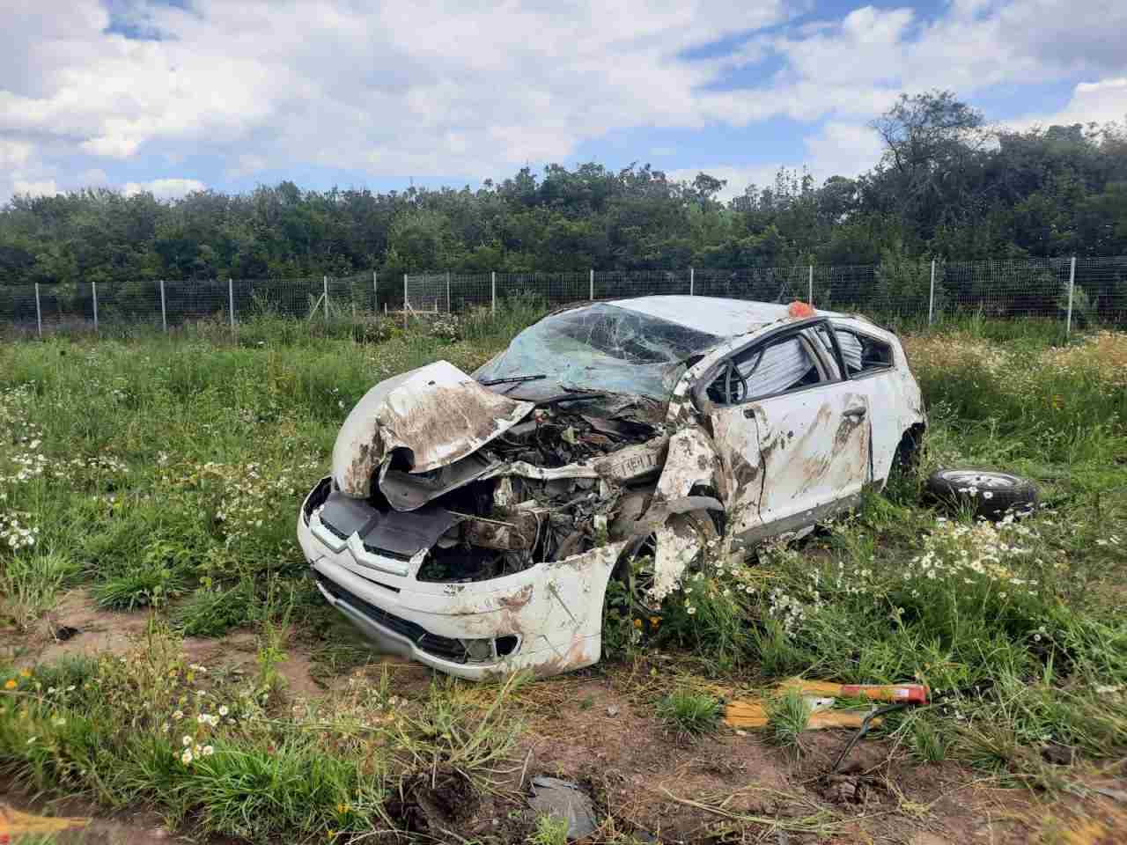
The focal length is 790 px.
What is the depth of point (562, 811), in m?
2.838
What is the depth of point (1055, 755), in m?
2.994
